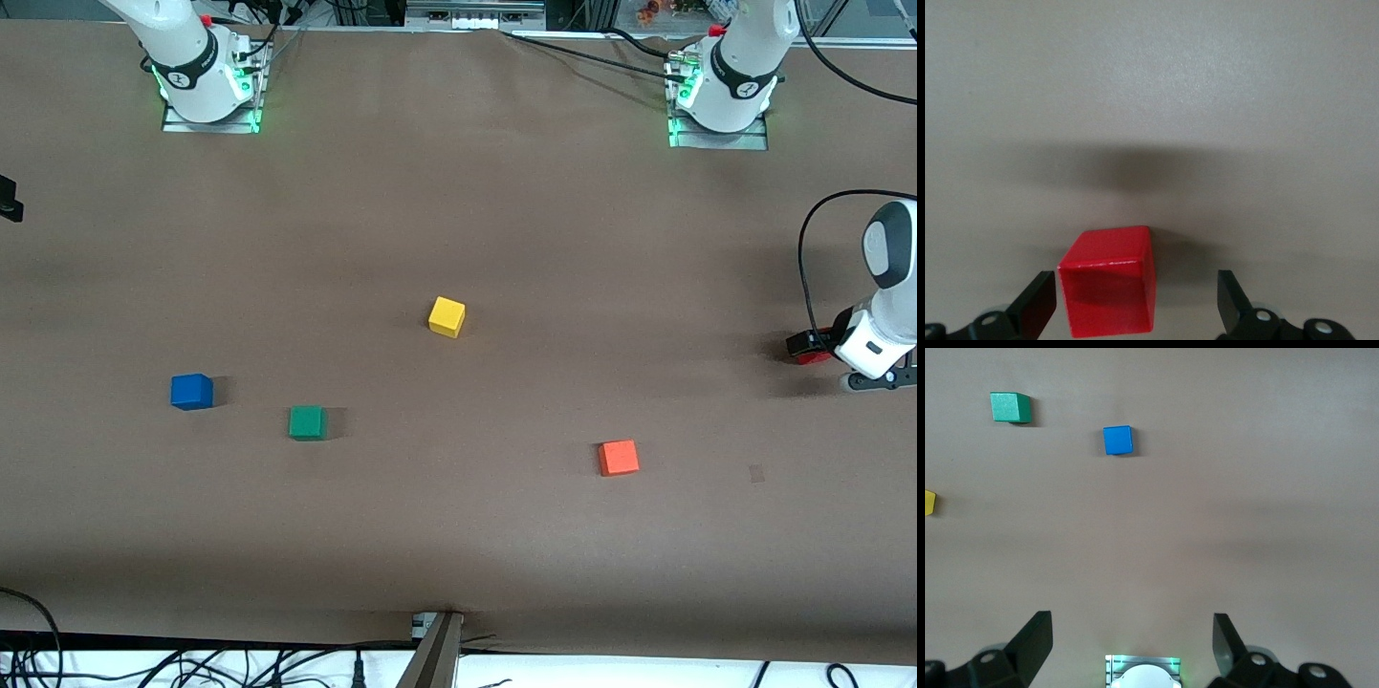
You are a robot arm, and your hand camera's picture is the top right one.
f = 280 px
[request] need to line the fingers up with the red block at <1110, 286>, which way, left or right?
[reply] Left.
